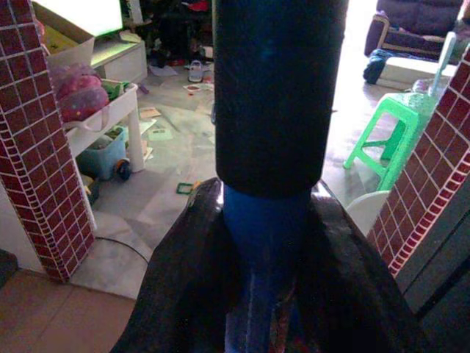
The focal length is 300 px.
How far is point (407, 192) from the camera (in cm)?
65.0
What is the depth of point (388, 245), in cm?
68.7
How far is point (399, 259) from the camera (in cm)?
63.8
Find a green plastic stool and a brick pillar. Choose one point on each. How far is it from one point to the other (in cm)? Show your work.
Green plastic stool: pixel (412, 108), depth ~ 118.8 cm
Brick pillar: pixel (38, 176), depth ~ 70.9 cm
Offset across the image ~ 121.3 cm
Depth offset = 118.8 - 70.9 = 47.9 cm
Total distance = sqrt(offset across the image**2 + depth offset**2) = sqrt(121.3**2 + 47.9**2) = 130.4 cm
